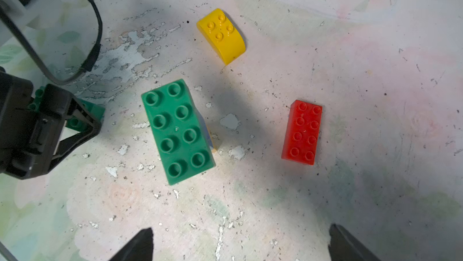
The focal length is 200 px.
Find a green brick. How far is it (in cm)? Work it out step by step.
Pixel: (179, 130)
Opposite edges: (165, 84), (193, 175)
Size in the image = √((193 − 165)² + (175 − 84)²) = 95 px
True size ≈ 6.2 cm
Distance = focal length × true size ÷ size in the image = 200 × 6.2 ÷ 95 = 13.1 cm
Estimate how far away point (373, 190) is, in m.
0.228
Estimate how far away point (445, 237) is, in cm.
22.3
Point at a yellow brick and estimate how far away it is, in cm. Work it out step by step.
Pixel: (215, 26)
Opposite edges: (207, 15), (238, 56)
Size in the image = √((238 − 207)² + (56 − 15)²) = 51 px
True size ≈ 6.0 cm
Distance = focal length × true size ÷ size in the image = 200 × 6.0 ÷ 51 = 23.5 cm
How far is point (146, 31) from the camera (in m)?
0.252
